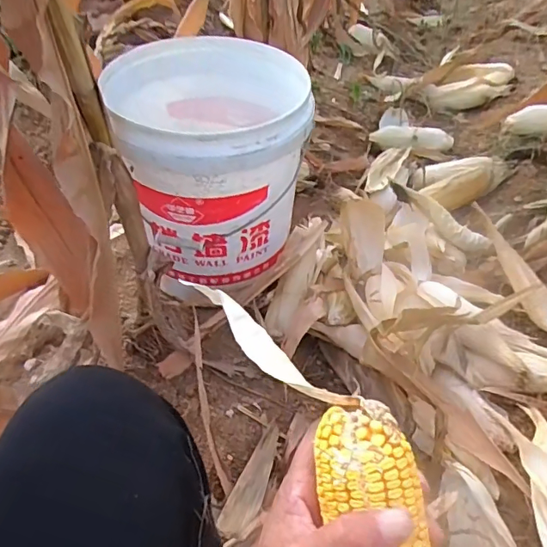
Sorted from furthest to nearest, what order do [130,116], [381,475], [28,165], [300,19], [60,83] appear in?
[300,19], [130,116], [28,165], [60,83], [381,475]

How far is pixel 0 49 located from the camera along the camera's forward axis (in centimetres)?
51.0

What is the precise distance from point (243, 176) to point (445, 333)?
38.1 cm

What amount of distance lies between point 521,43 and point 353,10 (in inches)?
22.07

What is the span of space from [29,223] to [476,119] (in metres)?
1.22

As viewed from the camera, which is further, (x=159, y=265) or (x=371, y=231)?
(x=371, y=231)

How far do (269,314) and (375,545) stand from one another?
23.94 inches

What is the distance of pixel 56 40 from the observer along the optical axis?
1.669 feet

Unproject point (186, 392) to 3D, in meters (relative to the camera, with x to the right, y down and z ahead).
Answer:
(-0.131, 0.179, 0.733)

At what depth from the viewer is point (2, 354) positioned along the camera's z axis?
848 mm

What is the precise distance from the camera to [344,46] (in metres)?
1.68

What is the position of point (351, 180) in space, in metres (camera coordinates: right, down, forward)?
(0.189, -0.226, 1.198)

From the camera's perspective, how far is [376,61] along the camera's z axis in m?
1.60

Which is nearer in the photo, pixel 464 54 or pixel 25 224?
pixel 25 224

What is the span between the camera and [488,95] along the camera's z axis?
1402 mm

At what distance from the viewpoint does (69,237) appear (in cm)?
70.4

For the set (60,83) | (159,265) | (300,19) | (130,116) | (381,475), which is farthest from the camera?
(300,19)

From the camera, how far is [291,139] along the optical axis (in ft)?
2.21

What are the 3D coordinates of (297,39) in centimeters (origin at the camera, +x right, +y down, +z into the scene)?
(5.9, -58.3, 123.6)

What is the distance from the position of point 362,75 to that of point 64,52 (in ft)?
4.01

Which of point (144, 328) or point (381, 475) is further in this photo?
point (144, 328)

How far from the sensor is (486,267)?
0.91 m

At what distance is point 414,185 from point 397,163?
0.07 meters
